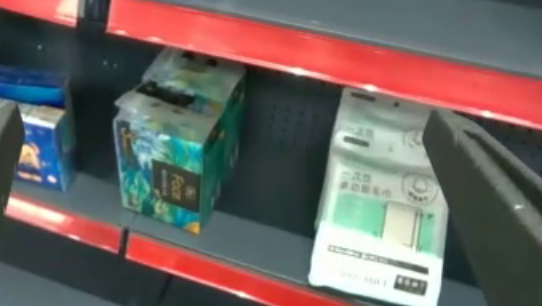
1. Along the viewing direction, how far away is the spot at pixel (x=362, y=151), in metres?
Around 0.792 metres
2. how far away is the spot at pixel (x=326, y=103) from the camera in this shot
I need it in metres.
Around 0.853 metres
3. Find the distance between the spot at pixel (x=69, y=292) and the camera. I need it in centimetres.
Around 102.9 centimetres
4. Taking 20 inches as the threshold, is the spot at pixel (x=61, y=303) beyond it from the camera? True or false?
True
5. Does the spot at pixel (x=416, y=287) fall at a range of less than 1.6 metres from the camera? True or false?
True
